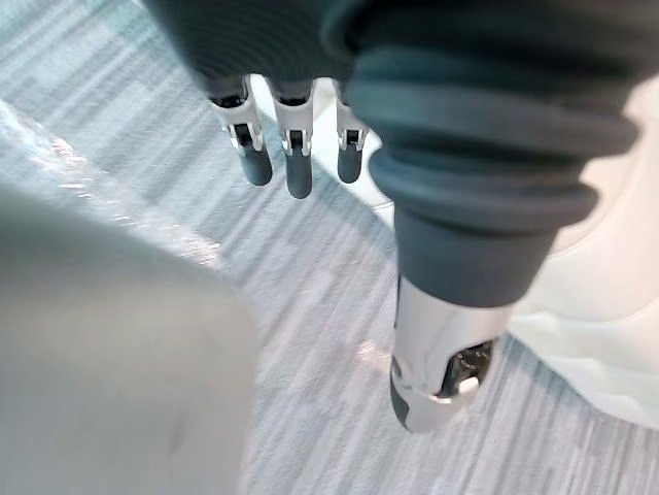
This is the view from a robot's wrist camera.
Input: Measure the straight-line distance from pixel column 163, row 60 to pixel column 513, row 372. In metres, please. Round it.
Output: Approx. 1.14 metres.
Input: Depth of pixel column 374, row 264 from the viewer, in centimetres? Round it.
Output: Approx. 72 centimetres.
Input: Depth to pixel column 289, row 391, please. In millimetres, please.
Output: Approx. 602 millimetres.
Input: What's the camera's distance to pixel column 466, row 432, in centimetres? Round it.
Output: Approx. 82 centimetres.
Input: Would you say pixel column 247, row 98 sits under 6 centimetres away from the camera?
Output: Nope.
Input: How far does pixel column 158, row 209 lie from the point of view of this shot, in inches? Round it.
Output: Approx. 20 inches.
